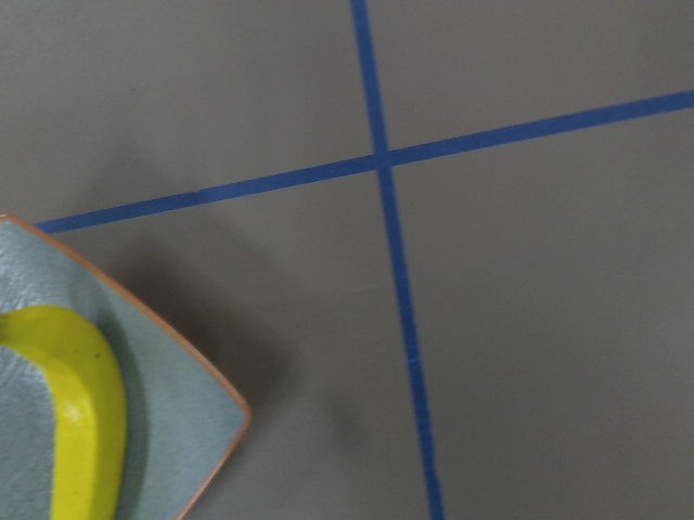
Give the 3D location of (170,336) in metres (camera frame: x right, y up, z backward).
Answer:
(-0.111, -0.047, -0.316)

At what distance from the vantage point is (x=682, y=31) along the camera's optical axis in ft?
0.939

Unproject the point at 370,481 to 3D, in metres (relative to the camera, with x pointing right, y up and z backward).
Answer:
(0.017, -0.161, -0.368)

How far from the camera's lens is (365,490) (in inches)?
14.54

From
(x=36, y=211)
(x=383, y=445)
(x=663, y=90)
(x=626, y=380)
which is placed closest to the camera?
(x=663, y=90)

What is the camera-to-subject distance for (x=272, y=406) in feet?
1.223

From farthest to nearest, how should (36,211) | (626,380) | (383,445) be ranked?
(36,211) > (383,445) > (626,380)

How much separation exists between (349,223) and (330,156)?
0.153 feet

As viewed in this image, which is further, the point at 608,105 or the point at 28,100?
the point at 28,100

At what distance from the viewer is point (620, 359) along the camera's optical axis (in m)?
0.322

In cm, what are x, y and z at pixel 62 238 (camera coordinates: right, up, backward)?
(-21.8, 1.8, -38.5)

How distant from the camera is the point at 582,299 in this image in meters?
0.321

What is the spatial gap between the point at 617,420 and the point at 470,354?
10.3 cm

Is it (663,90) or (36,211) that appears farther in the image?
(36,211)

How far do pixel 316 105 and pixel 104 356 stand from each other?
211 millimetres

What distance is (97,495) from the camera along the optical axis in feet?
1.077

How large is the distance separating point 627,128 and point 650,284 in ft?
0.318

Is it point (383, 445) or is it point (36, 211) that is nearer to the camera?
point (383, 445)

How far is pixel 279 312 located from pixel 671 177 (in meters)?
0.265

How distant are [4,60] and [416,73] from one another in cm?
30.4

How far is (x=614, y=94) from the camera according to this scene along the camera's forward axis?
29.9cm

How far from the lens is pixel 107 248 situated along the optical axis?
37.9 cm

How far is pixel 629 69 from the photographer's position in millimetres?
295
